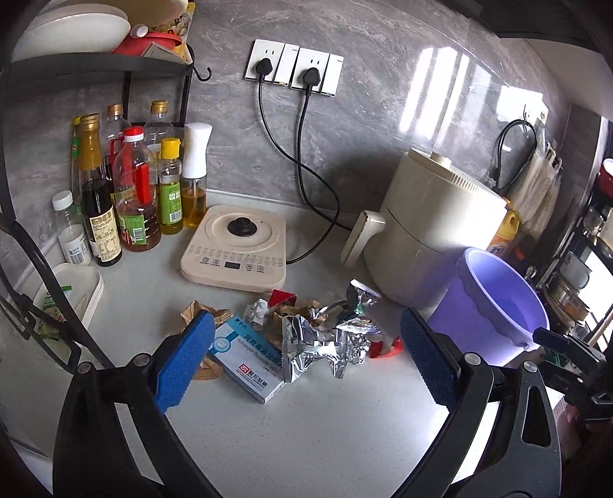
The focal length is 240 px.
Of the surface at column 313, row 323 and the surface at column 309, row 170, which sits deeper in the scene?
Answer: surface at column 309, row 170
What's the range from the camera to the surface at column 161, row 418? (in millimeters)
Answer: 43
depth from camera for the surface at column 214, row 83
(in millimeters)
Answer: 356
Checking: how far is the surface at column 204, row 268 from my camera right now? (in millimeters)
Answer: 334
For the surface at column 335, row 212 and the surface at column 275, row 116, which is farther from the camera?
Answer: surface at column 335, row 212
